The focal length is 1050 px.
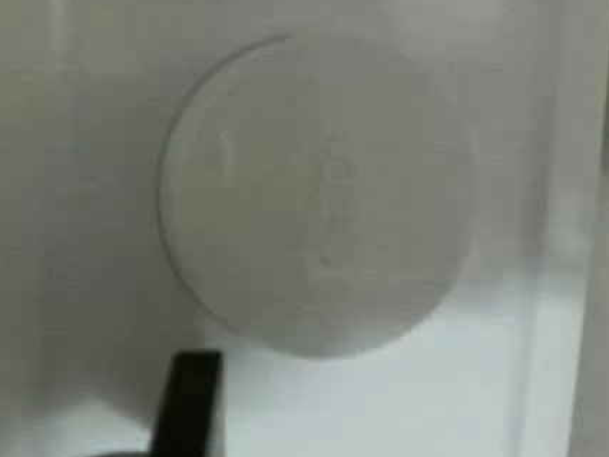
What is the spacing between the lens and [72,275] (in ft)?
0.55

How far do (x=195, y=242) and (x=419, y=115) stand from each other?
0.04 m

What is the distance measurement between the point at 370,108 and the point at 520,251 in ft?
0.12

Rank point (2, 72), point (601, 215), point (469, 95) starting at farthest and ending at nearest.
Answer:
point (601, 215) > point (469, 95) > point (2, 72)

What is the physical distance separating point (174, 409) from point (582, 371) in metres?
0.12

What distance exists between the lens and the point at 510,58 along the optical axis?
7.13 inches

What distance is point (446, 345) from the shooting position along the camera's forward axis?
0.18 metres

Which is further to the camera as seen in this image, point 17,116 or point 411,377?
point 411,377

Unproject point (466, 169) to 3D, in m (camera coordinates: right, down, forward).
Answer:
(0.028, -0.010, 0.181)

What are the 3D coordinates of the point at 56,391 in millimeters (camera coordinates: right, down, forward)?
(-40, 26, 168)

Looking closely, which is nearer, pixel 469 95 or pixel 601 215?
pixel 469 95

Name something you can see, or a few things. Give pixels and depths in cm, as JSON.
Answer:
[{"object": "button", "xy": [321, 196], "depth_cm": 17.5}]

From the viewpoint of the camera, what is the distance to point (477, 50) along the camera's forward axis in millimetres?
180

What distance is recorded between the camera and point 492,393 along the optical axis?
0.19 meters

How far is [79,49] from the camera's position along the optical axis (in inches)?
6.47

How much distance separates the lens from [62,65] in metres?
0.16

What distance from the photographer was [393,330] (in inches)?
7.11

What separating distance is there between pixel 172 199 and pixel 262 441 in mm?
44
